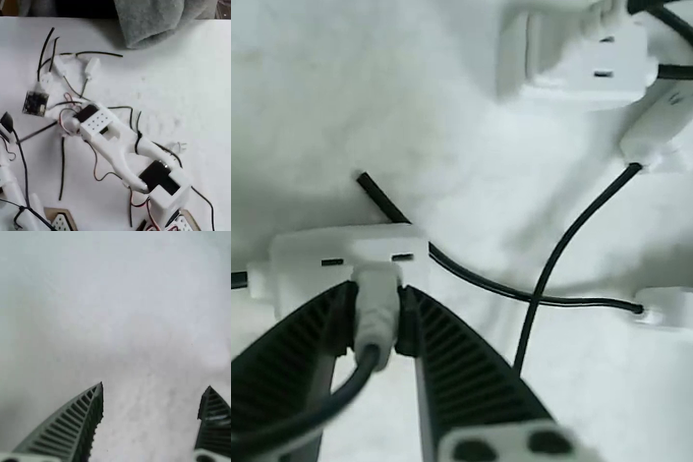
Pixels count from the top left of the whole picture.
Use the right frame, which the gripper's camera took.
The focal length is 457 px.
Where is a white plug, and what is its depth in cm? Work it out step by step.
Location: (374, 321)
Edges: (355, 317), (399, 316)
Size in pixels = √((399 - 355)² + (317 - 316)²) = 44 px
Physical size ≈ 1.2 cm
Depth = focal length × physical size / size in pixels = 457 × 1.2 / 44 = 12.5 cm
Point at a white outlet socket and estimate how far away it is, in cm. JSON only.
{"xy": [328, 252], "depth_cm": 15.2}
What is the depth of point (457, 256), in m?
0.178
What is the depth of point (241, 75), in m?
0.148
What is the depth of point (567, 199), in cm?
19.3
